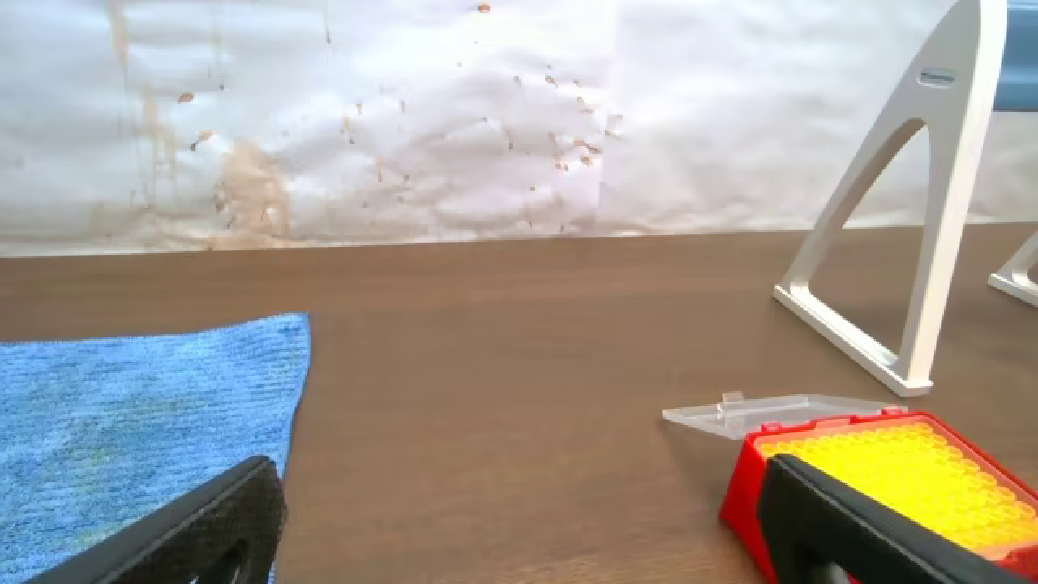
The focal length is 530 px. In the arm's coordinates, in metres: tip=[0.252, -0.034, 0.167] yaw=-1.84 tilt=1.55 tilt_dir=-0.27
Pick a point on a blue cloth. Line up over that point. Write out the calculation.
Blue cloth: pixel (138, 412)
Spot straight below the gripper: below the image
Gap right in the image ≈ -0.248 m
Gap up in the image ≈ 0.184 m
Image right, in the arm's axes = (cos(yaw), sin(yaw)) = (cos(-1.84), sin(-1.84)) = (-0.266, -0.964)
Image up, in the arm's axes = (-sin(yaw), cos(yaw)) = (0.964, -0.266)
Move = gap right × image right + gap up × image up = -0.248 × (-0.266, -0.964) + 0.184 × (0.964, -0.266) = (0.243, 0.190) m
Target = tip + move = (0.252, -0.034) + (0.243, 0.190) = (0.495, 0.156) m
Distance to move = √(0.243² + 0.190²) = 0.308 m
Lined up to begin with (within 0.02 m)? 0.308 ≥ 0.02, so no
